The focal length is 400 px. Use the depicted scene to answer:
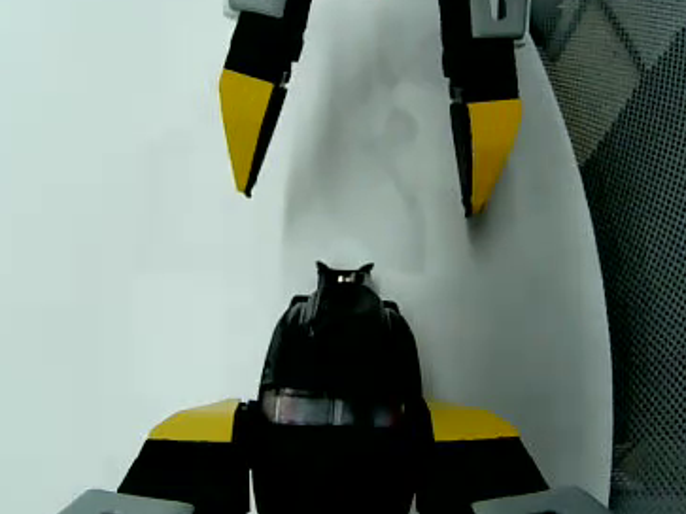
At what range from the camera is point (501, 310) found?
182 millimetres

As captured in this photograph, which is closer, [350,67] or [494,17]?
[494,17]

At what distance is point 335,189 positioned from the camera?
198mm

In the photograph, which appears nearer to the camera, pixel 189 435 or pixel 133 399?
pixel 189 435

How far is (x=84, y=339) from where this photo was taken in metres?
0.17

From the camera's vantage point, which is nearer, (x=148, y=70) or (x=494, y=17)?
(x=494, y=17)

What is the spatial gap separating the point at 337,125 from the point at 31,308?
204 mm

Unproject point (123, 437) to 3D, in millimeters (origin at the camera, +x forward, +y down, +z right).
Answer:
(159, 90, -105)

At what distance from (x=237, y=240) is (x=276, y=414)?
0.12 m

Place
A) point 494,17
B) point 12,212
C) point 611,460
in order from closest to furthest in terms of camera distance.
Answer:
point 494,17, point 611,460, point 12,212

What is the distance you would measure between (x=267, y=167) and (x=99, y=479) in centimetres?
18.7

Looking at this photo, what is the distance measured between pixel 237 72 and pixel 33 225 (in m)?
0.17

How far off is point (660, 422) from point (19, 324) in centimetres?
35.6

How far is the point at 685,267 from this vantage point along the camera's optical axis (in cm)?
16.0

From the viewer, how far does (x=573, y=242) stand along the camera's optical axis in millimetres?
192

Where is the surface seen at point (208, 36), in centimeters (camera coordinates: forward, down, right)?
(23.2, -14.6, -9.3)

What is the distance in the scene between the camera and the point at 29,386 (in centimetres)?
16.2

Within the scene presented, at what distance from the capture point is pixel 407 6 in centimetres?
24.3

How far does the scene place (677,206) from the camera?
0.17 meters

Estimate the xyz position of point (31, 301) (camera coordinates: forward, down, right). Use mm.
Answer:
(176, 31, -175)

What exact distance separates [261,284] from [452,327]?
0.296ft

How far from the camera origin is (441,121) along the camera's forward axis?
0.697ft

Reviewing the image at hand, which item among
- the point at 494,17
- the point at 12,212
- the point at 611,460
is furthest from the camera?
the point at 12,212
